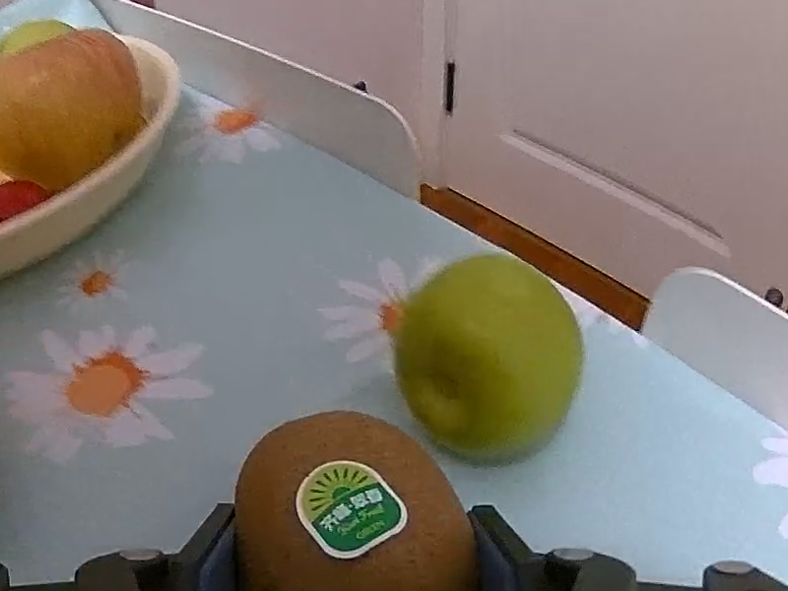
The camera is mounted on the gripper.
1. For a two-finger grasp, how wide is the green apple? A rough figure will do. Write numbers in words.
Two inches
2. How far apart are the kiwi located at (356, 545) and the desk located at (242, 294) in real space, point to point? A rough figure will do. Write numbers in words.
Six inches
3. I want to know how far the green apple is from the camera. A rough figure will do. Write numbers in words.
Seven inches
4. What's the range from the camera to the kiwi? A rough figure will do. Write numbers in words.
Five inches
